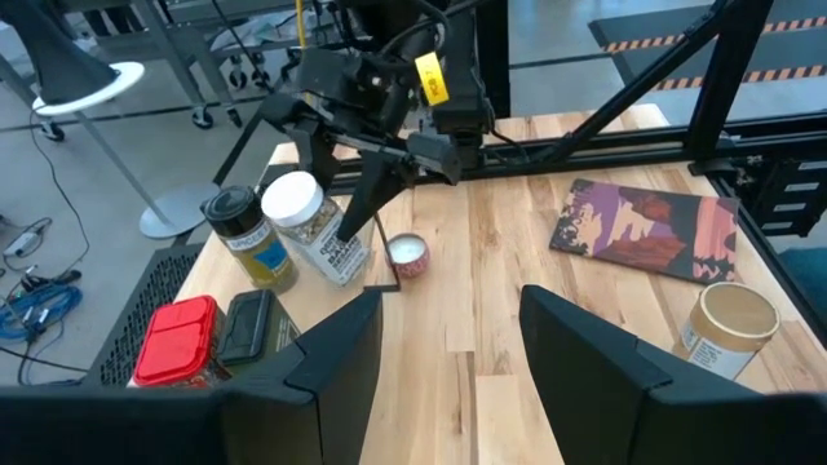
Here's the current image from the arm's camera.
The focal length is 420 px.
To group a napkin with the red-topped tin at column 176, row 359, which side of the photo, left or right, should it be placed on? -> Left.
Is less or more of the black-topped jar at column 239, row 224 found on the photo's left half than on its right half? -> More.
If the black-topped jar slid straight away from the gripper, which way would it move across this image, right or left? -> Left.
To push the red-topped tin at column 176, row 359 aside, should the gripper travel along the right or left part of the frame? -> Left.
